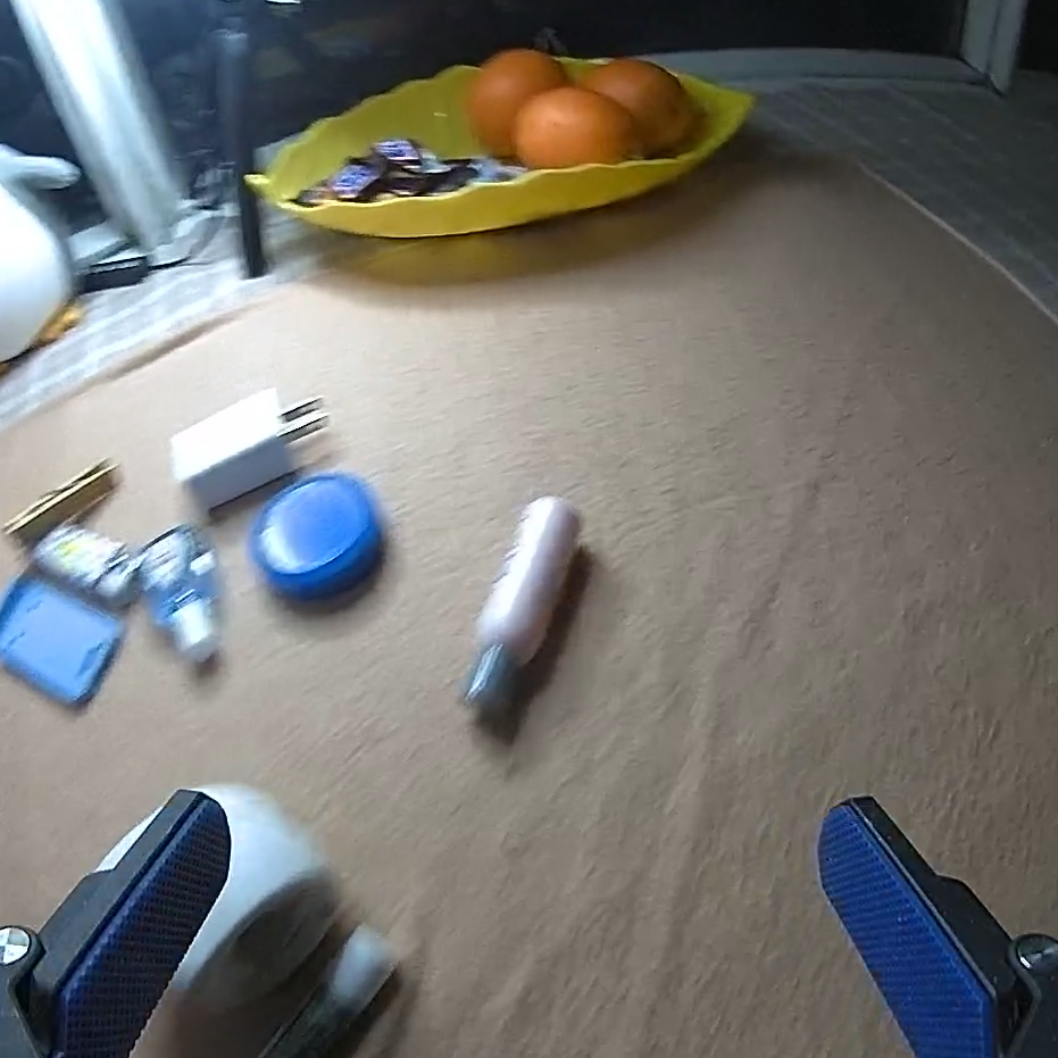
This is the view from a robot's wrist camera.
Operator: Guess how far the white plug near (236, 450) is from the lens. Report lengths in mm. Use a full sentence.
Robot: From the viewpoint of this photo, the white plug near (236, 450) is 259 millimetres away.
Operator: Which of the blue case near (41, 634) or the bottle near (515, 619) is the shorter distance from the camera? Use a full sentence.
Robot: Of the blue case near (41, 634) and the bottle near (515, 619), the shallower in depth is the bottle.
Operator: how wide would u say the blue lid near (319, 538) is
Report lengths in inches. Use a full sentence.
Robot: The span of the blue lid near (319, 538) from edge to edge is 1.9 inches.
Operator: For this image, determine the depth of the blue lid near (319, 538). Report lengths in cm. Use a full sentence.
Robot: Measured from the camera, the blue lid near (319, 538) is 24.2 centimetres away.
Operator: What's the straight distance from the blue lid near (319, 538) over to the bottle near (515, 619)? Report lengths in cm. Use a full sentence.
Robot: The estimated distance from the bottle near (515, 619) to the blue lid near (319, 538) is 8.1 centimetres.
